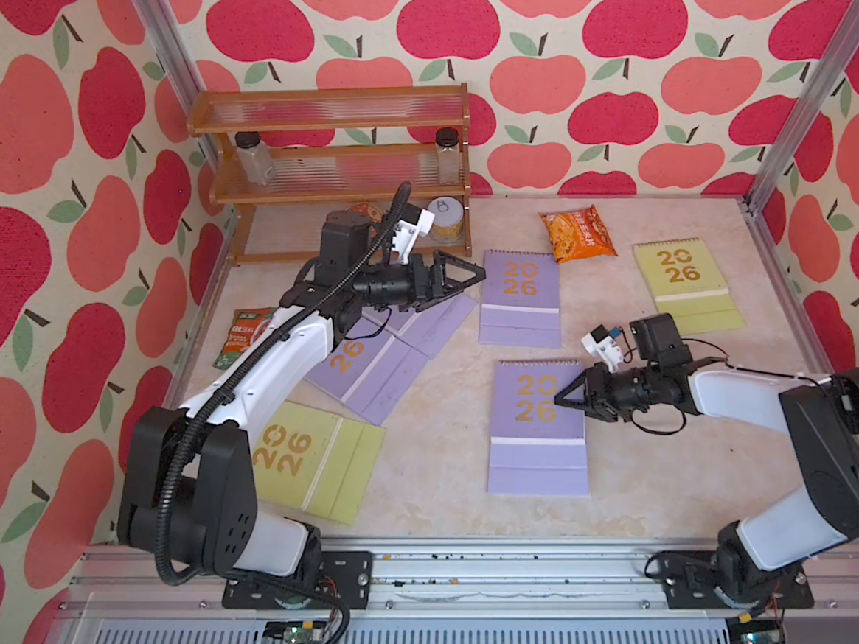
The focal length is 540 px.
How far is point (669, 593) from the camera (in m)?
0.741
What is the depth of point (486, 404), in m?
0.925
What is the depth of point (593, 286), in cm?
108.8
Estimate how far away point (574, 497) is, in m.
0.826
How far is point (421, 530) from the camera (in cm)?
80.1
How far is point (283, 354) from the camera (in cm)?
54.0
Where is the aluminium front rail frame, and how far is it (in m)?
(581, 603), 0.744 m
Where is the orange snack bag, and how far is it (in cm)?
(576, 234), 110.7 cm
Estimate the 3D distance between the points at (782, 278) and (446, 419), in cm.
77.8
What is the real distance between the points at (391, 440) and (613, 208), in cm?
69.5
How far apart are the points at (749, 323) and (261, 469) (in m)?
0.895
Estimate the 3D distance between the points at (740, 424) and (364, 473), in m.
0.620
